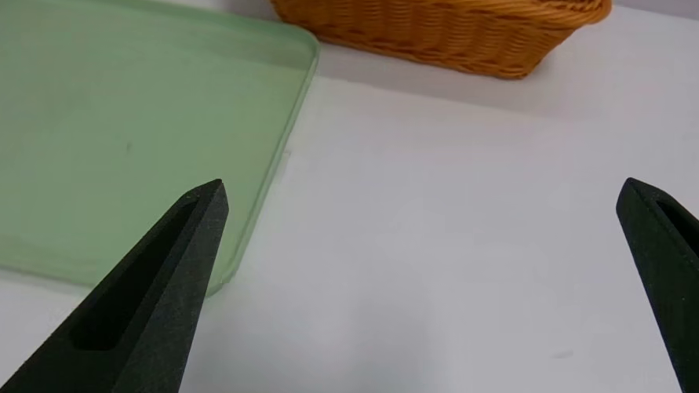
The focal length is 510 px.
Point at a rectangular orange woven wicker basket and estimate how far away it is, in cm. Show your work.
Pixel: (420, 19)
Edge pixels: (273, 5), (610, 5)
Apparent size = 610 - 273 = 337 px
True size ≈ 26.1 cm
Distance from the camera = focal length * true size / apparent size = 510 * 26.1 / 337 = 39.5 cm
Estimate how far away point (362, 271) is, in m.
0.318
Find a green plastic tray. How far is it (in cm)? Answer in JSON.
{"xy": [70, 101], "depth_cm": 37.5}
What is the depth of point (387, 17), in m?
0.401
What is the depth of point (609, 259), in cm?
34.3
